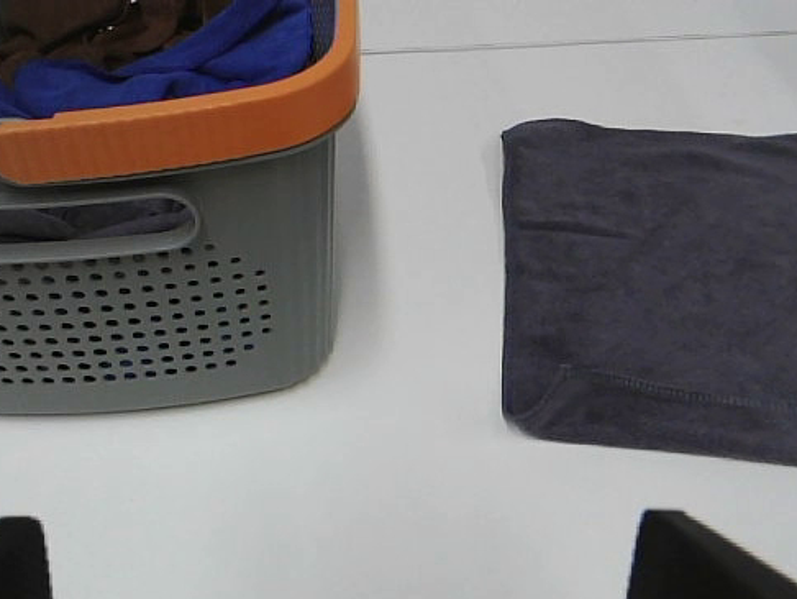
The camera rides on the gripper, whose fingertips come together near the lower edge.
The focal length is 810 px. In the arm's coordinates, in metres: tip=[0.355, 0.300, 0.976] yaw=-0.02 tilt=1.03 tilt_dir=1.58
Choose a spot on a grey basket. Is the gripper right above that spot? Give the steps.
Grey basket: at (205, 310)
Spot straight below the gripper: below the image
Error right in the image ≈ -0.066 m
Error up in the image ≈ 0.206 m
Image right, in the arm's axes = (cos(yaw), sin(yaw)) = (cos(-0.02), sin(-0.02)) = (1.000, -0.020)
Image up, in the arm's axes = (-sin(yaw), cos(yaw)) = (0.020, 1.000)
Move = error right · image right + error up · image up = -0.066 · (1.000, -0.020) + 0.206 · (0.020, 1.000) = (-0.062, 0.207) m
Goal = tip + move = (0.355, 0.300) + (-0.062, 0.207) = (0.293, 0.507) m
Length of the move = √((-0.062)² + 0.207²) = 0.216 m
Lined up (within 0.02 m)? 0.216 ≥ 0.02, so no
